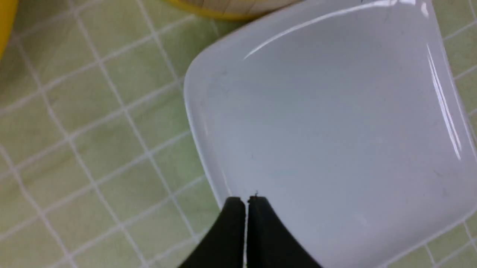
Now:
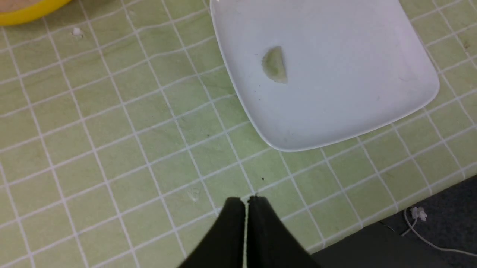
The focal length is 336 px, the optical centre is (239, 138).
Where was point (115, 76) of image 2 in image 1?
[49, 214]
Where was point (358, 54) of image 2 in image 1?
[391, 145]
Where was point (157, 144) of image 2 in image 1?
out of view
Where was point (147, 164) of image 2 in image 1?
out of view
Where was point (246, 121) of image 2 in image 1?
hidden
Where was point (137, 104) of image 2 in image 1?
[89, 252]
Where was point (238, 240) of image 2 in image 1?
on the gripper
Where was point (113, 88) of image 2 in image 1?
[49, 233]
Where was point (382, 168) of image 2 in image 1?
out of view
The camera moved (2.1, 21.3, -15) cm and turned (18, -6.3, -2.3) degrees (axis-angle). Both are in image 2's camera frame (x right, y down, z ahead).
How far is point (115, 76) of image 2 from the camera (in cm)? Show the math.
Match in image 1: (49, 214)
Lens distortion: small
Without the rotation = (49, 214) rotated by (-18, 6.3, 2.3) degrees = (70, 321)
Disparity in y = 321 − 76 = 245 px
Pixels from centre = 321 − 138 = 183 px
Depth = (focal length × move down − pixels from centre × move ahead) / disparity = (336 × 21.3 − 183 × (-15)) / 245 = (7156.8 − (-2745)) / 245 = 9901.8 / 245 = 40.4 cm
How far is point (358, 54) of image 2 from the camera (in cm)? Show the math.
Match in image 1: (391, 145)
Lens distortion: small
Without the rotation = (391, 145) rotated by (-18, 6.3, 2.3) degrees = (447, 267)
Disparity in y = 267 − 54 = 213 px
Pixels from centre = 267 − 138 = 129 px
Depth = (focal length × move down − pixels from centre × move ahead) / disparity = (336 × 21.3 − 129 × (-15)) / 213 = (7156.8 − (-1935)) / 213 = 9091.8 / 213 = 42.7 cm
